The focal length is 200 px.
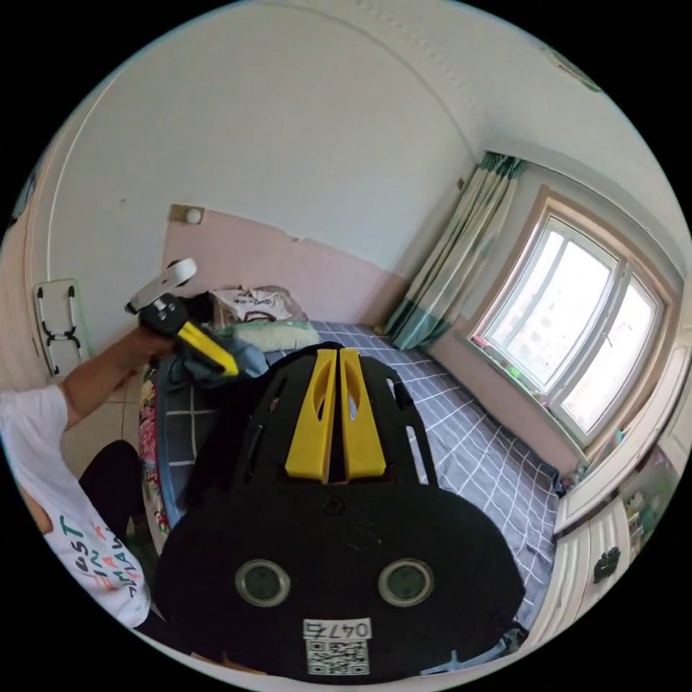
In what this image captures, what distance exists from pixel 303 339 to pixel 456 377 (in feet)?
4.843

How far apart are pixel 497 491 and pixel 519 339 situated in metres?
1.482

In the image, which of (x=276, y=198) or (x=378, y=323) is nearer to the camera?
(x=276, y=198)

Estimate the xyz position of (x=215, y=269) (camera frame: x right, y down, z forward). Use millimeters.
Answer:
(-761, -453, 970)

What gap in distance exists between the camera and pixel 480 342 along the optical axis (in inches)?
65.23

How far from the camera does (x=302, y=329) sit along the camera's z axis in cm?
115.9

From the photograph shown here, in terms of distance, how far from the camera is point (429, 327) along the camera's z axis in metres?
1.843

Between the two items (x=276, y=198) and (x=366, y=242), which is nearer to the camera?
(x=276, y=198)

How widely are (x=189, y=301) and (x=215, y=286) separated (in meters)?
0.185

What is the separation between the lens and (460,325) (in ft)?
5.713

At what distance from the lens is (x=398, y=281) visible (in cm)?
185.5

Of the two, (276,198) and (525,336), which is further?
(525,336)

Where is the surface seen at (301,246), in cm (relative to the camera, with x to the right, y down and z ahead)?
(-29.6, -65.5, 118.1)

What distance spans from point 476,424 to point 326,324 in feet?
4.802

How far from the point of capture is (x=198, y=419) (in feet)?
1.872

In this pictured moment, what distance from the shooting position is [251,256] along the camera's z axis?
1.046 m

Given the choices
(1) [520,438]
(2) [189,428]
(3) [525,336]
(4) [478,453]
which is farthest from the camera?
(3) [525,336]

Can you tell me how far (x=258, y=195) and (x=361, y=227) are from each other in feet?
2.446

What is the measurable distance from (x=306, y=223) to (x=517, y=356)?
86.62 inches

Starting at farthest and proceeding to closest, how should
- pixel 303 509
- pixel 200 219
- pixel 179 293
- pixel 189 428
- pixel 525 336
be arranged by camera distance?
pixel 525 336 → pixel 179 293 → pixel 200 219 → pixel 189 428 → pixel 303 509

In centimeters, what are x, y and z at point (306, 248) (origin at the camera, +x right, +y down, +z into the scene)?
(-26.8, -65.1, 120.8)

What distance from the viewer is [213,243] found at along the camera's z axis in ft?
2.868

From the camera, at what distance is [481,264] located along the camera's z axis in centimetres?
150.7
